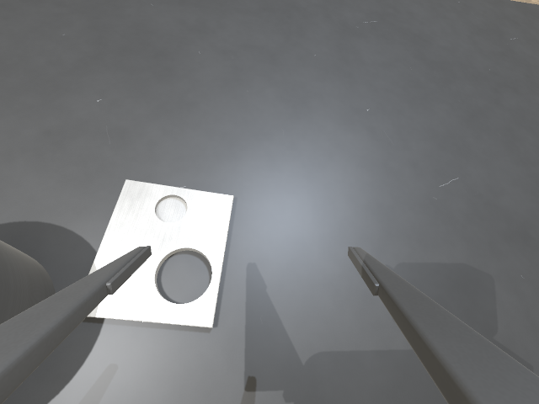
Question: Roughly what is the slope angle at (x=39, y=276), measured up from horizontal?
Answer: 86 degrees

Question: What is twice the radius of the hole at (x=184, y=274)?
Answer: 4.8 cm

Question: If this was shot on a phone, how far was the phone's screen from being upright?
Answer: 62 degrees

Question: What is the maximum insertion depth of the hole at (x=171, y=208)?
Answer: 0.5 cm

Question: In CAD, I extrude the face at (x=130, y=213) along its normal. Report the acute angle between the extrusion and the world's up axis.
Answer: 0 degrees

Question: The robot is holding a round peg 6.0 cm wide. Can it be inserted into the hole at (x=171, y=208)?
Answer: no

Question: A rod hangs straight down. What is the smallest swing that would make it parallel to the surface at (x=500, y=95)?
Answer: 90 degrees

